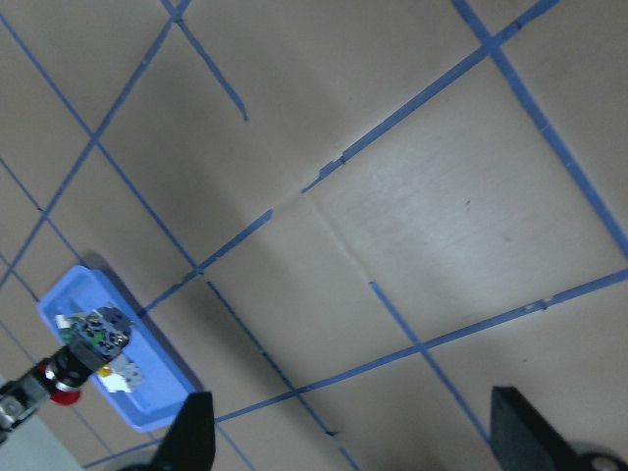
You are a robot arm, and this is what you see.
How far would I have to move to get from point (587,302) to point (401,54) in a straight line (m)? No need to be exact. Answer in JSON.

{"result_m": 0.30}

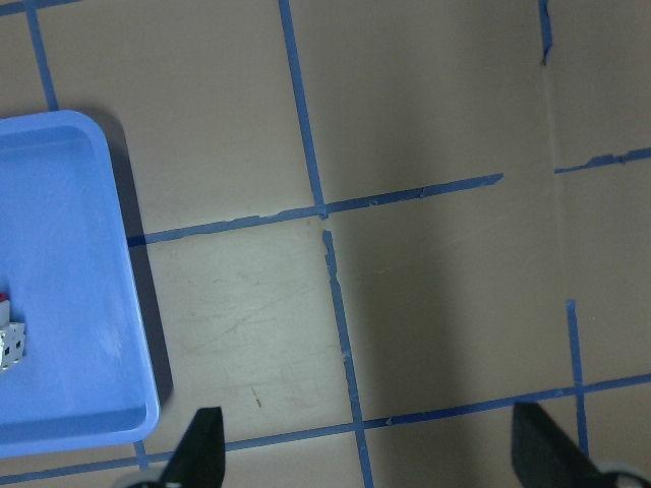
How far would I have to move to get from point (185,424) to point (196,68) in a straight line (m)? No need to be exact. Answer in JSON.

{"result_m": 0.37}

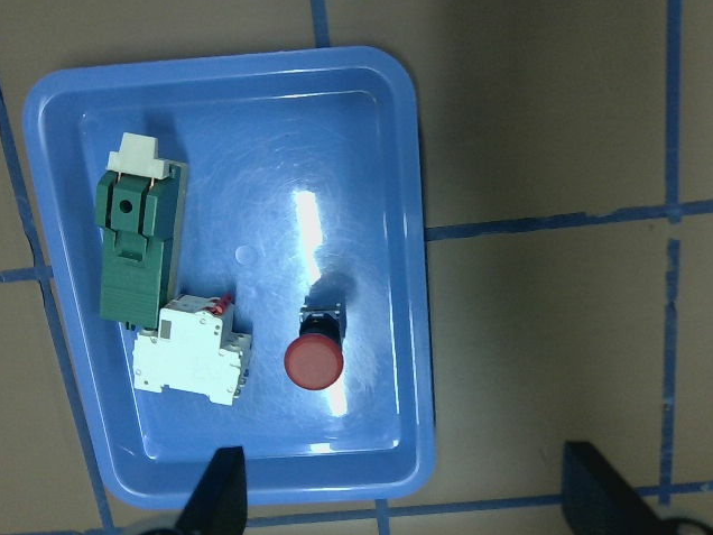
How far would I have to move to get from point (352,423) to point (418,193) in a straight line (m)? No need to be exact. Answer in JSON.

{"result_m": 0.20}

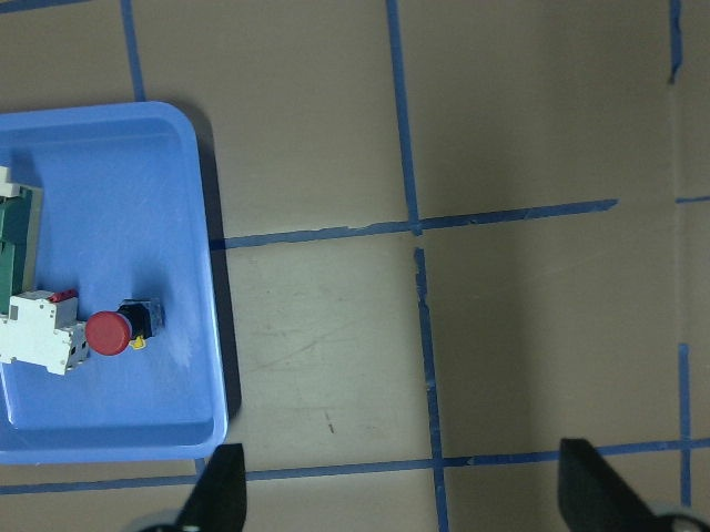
How far would I have to move to get from point (434,234) to point (179,339) in a straight line (m)? No need to be exact. Answer in JSON.

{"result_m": 0.27}

